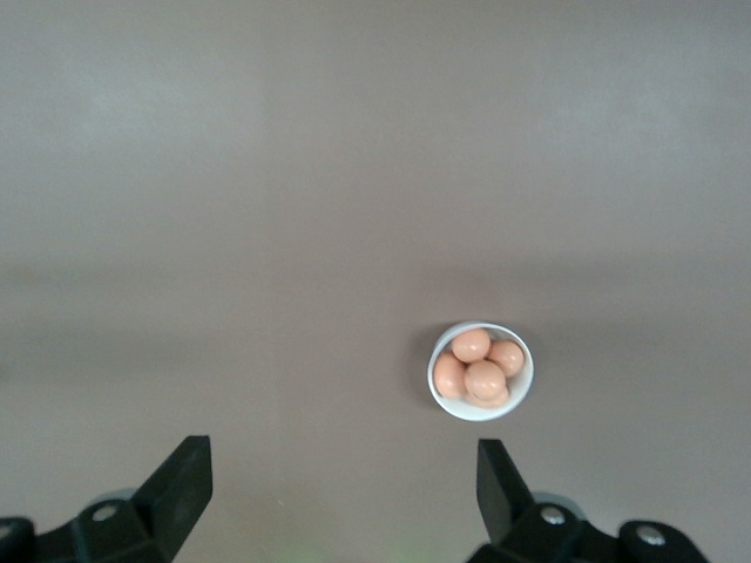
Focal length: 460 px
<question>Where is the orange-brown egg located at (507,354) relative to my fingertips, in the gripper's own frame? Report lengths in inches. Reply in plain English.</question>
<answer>It's 6.2 inches right, 2.3 inches down and 13.2 inches forward.</answer>
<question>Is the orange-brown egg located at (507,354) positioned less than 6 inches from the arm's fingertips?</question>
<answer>nope</answer>
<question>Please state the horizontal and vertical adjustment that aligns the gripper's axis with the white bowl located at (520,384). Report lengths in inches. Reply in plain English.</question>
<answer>To line the gripper up with the white bowl located at (520,384) in its own frame, it should move 7.0 inches right and 3.8 inches down.</answer>
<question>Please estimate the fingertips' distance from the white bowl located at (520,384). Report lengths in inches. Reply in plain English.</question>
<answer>It measures 15.8 inches.</answer>
